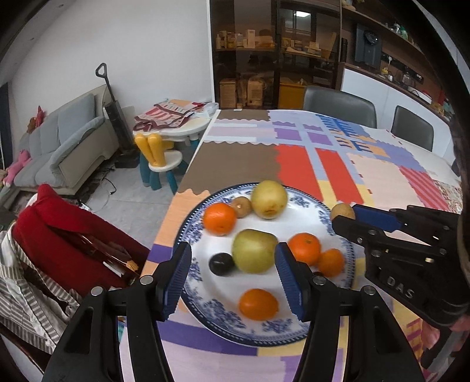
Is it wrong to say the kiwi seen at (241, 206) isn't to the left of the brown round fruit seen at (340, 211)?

yes

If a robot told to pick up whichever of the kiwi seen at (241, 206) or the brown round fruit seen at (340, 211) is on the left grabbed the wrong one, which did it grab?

the brown round fruit

